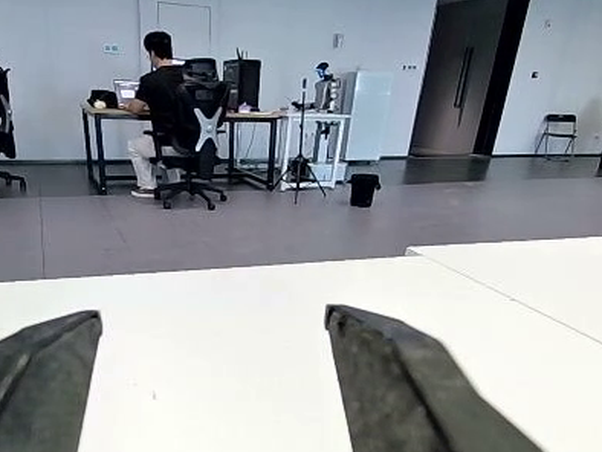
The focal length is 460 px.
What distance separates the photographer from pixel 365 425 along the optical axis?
8.0 centimetres

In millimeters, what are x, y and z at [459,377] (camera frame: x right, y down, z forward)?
(22, 22, 68)

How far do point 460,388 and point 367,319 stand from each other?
0.023 m

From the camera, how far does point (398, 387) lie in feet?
0.229

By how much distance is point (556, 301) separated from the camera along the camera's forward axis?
47.1cm

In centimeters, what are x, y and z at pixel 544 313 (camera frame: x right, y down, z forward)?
(21.1, 7.9, 44.2)

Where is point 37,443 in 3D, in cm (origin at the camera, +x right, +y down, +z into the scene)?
(-4.0, 3.3, 6.3)

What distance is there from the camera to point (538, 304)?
459 millimetres

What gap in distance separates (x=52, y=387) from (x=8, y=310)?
1.060 feet

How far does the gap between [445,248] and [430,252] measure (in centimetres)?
2.9

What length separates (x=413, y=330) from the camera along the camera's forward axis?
0.079 metres

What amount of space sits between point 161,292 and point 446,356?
0.348 meters

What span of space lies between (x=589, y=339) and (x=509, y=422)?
1.317 ft

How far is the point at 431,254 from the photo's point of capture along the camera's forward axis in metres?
0.569

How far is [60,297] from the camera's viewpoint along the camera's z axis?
0.361 m

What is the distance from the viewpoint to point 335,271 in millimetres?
484

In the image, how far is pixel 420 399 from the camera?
6.4 cm

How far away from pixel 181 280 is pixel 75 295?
94mm
